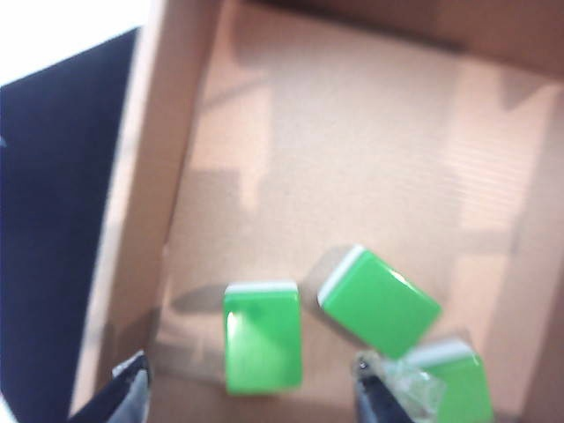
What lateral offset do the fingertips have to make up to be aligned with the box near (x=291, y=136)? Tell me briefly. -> Around 0.9 centimetres to the right.
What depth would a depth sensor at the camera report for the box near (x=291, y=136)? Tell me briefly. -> Close to 18.2 centimetres.
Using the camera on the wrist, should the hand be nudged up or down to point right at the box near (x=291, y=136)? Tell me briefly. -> Up, as the camera sees it.
